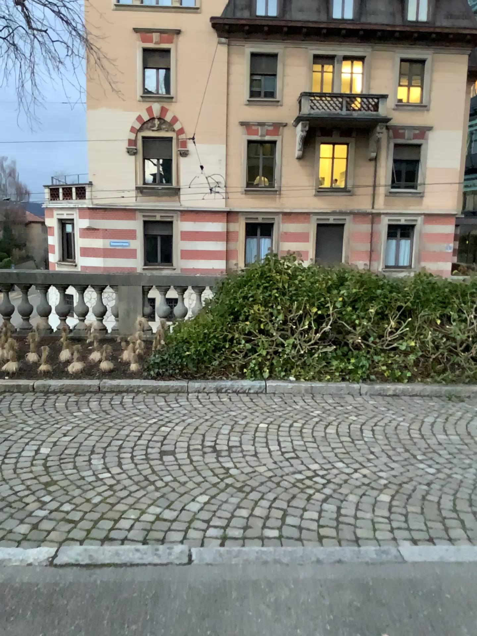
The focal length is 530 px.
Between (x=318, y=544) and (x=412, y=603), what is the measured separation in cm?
62

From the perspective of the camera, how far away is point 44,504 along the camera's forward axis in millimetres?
3225

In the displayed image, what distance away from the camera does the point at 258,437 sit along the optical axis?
443 centimetres

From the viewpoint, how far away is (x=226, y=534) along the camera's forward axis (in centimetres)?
292

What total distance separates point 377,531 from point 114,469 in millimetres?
1840

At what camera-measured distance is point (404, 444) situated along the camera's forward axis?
4.32 meters

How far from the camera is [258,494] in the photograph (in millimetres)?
3453

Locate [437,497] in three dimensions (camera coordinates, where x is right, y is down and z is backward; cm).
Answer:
(132, 123, -348)

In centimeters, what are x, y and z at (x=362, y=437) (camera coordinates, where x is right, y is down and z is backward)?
(106, 107, -446)

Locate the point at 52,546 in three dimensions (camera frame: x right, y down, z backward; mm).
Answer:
(-956, 1215, -2709)

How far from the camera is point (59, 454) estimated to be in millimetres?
3951

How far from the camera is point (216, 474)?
3.73 meters

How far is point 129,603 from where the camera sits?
87.6 inches

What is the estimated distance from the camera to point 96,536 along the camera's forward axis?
2.88 meters

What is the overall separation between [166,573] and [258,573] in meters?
0.43
